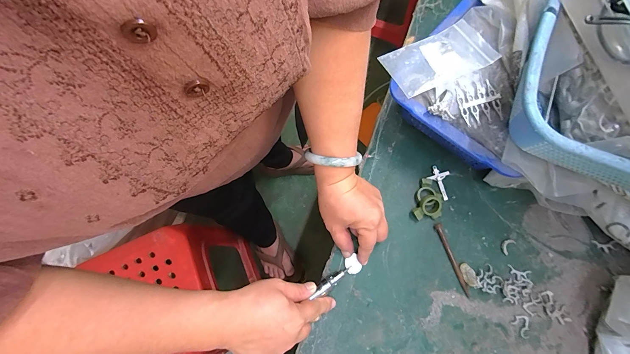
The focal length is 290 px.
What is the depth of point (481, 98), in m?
0.344
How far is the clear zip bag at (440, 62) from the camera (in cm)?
36.9
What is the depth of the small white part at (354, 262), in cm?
37.8
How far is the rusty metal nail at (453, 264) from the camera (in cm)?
38.1
